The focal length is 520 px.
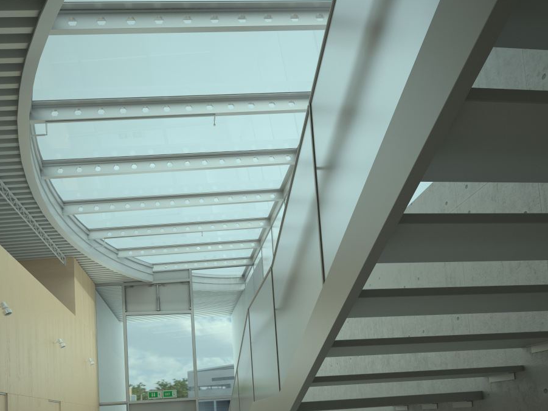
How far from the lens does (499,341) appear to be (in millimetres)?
2937

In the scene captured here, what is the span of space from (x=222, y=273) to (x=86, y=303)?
4.20 meters

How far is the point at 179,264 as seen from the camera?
15.8 m

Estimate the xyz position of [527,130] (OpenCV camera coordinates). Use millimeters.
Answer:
(770, -215, 1727)

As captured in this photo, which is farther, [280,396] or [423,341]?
[280,396]

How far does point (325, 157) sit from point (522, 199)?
1.70 metres

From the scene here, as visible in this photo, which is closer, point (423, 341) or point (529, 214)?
point (529, 214)

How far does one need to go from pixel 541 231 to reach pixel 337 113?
3.24 feet

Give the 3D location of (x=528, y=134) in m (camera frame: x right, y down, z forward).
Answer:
(0.79, -0.21, 1.75)

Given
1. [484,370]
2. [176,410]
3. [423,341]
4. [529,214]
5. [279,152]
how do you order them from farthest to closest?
[176,410] → [279,152] → [484,370] → [423,341] → [529,214]

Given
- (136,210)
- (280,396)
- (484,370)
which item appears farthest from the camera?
(136,210)

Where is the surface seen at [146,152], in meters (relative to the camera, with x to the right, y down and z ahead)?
(-2.13, -0.83, 9.32)

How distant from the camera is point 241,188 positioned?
36.9ft

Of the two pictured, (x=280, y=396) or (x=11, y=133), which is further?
(x=11, y=133)

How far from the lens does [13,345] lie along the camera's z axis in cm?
725

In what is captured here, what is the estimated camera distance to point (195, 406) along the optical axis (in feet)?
46.8

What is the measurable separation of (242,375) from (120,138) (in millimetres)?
4514

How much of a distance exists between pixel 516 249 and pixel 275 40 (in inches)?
213

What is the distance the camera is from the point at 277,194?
1157 cm

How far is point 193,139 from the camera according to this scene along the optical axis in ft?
30.0

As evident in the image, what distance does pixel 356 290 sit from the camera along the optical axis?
2.14 metres

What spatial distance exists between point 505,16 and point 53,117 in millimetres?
7257

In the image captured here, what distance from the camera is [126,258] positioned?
1441 cm
